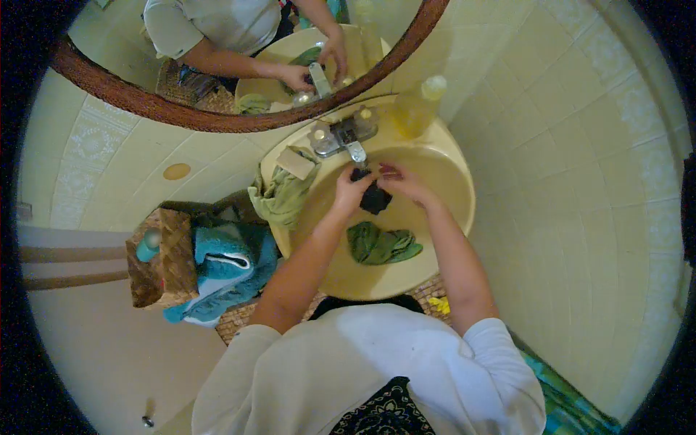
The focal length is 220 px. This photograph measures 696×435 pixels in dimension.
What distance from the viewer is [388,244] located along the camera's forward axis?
54.1 cm

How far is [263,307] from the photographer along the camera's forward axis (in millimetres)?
335

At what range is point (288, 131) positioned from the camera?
17.80 inches

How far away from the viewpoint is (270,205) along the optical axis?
42.0 cm

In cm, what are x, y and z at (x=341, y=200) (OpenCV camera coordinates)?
(-3.4, -1.6, 43.1)

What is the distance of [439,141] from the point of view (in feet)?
1.610

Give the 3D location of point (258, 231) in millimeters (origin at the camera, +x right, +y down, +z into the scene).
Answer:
(-303, 69, 619)

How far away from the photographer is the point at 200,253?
466mm

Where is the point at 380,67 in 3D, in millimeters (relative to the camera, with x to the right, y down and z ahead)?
(38, -255, 342)

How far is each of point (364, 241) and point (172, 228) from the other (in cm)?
50.5

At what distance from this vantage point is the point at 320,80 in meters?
0.438

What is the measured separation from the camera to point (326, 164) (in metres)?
0.486

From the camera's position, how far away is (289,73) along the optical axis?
0.463 metres
